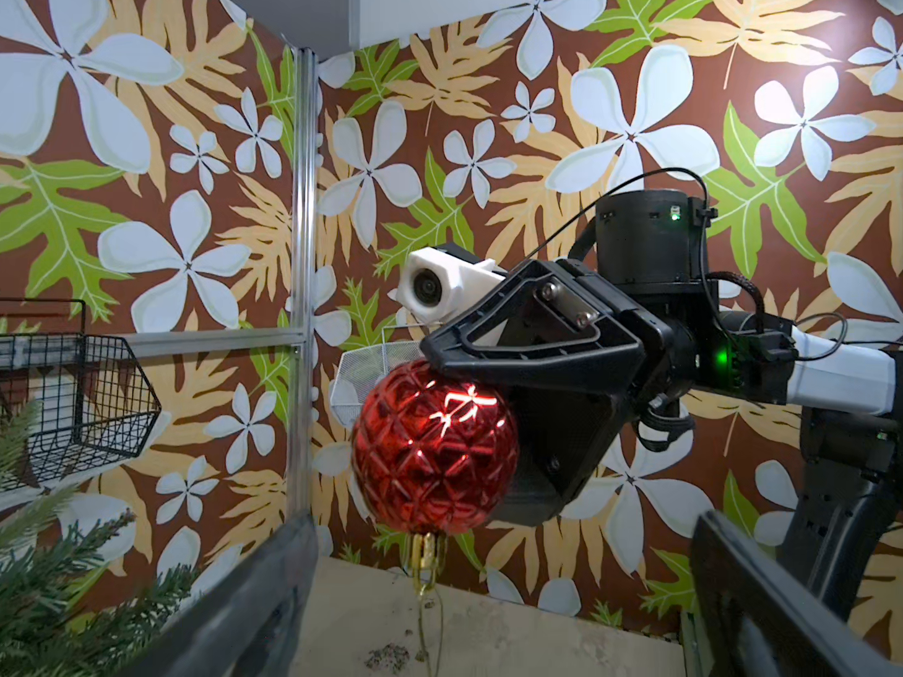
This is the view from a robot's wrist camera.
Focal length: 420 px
Query: What direction, left or right, puts the gripper in line with the glossy faceted red bauble at [436, 427]? Reply in plain English.
Result: Relative to the gripper, the glossy faceted red bauble at [436, 427] is on the left.
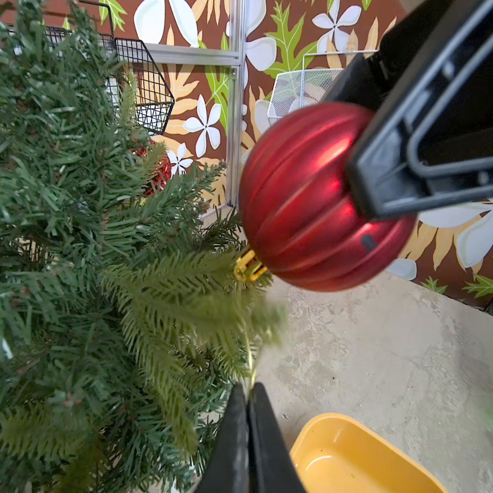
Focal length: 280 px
Query: What direction, left or right, puts the gripper in line with the yellow tray at [343, 459]? Reply in plain English.
Result: Relative to the gripper, the yellow tray at [343, 459] is on the right.
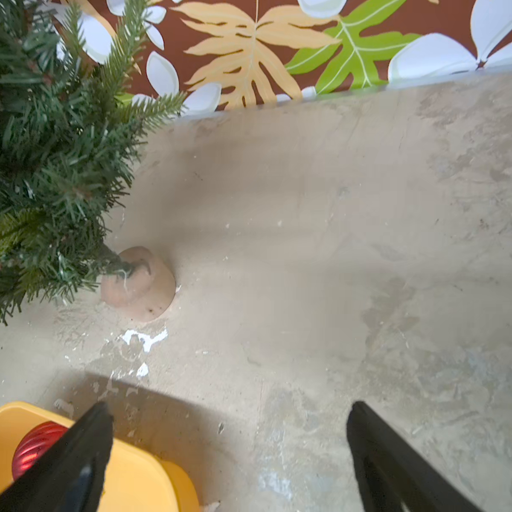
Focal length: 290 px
Query: What direction, left or right, puts the gripper in line with the yellow tray at [134, 489]? Reply in plain English.
Result: Relative to the gripper, the yellow tray at [134, 489] is on the left.
